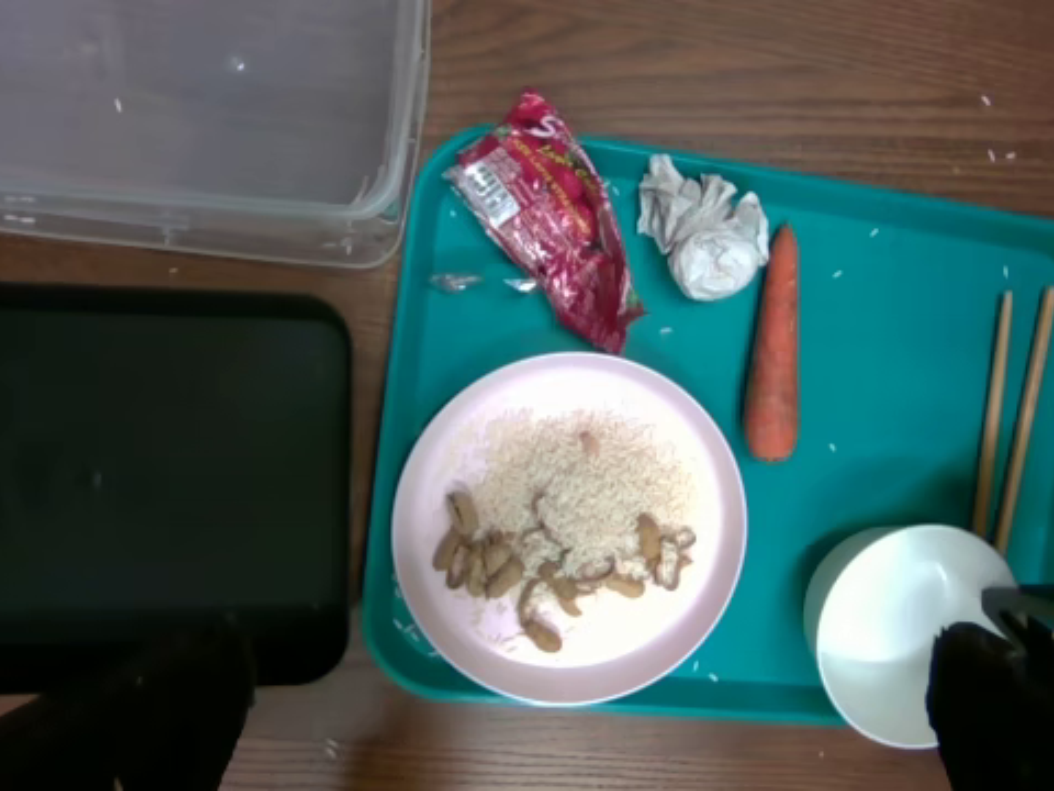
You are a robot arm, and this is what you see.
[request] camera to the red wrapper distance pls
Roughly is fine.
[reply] ~37 cm
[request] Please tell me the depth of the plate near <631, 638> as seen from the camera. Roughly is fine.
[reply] ~39 cm
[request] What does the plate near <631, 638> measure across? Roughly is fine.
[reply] ~19 cm
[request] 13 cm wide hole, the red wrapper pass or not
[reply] Yes
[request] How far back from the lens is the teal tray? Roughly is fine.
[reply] ~42 cm
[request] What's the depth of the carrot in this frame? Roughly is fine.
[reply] ~38 cm
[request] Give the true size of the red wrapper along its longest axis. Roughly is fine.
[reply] ~12 cm
